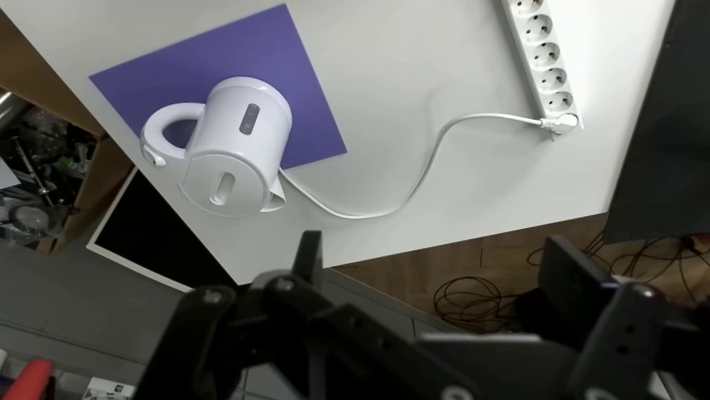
farthest of the kettle at (241, 134) and the spot at (309, 76): The spot at (309, 76).
viewer distance to the spot at (376, 117): 67.5 cm.
range delta the spot at (57, 337) minus the spot at (572, 71): 51.6 cm.
range the kettle at (241, 134) to the spot at (572, 71): 50.2 cm.
distance camera to the spot at (665, 123): 68.8 cm.
